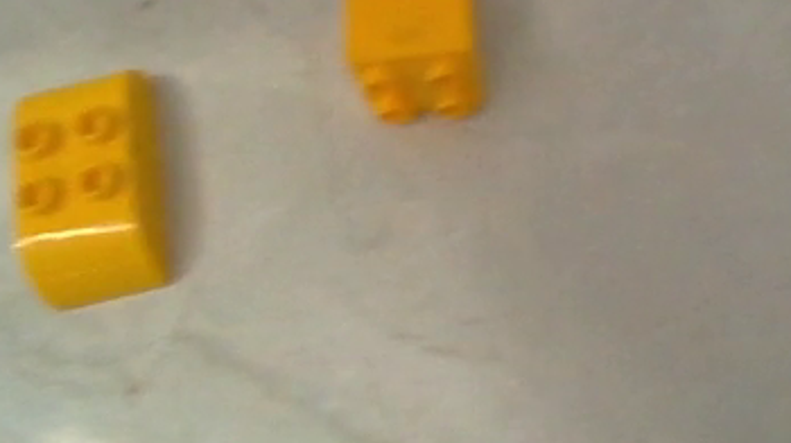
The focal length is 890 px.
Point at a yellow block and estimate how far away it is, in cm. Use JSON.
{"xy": [89, 145], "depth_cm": 22.9}
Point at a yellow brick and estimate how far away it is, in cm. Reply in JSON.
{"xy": [414, 62], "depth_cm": 21.8}
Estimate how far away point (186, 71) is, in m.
0.256
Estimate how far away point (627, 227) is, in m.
0.228
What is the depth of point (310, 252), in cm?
23.4
